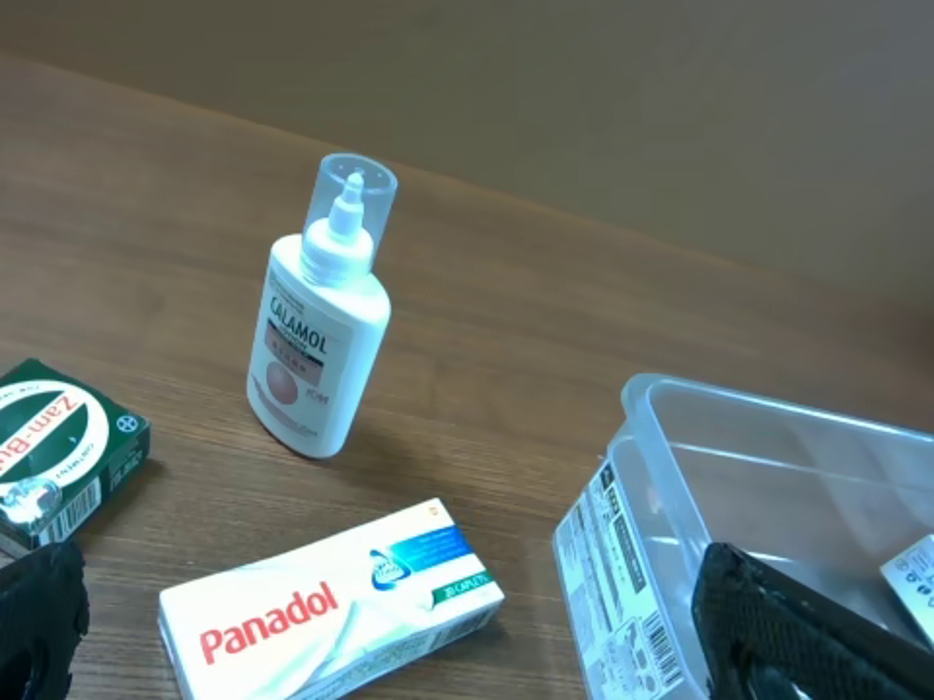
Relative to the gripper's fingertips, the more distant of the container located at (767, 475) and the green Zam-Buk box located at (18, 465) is the container.
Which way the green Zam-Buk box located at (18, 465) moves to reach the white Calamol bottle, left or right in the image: right.
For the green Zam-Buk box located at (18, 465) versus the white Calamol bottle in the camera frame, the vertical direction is down.
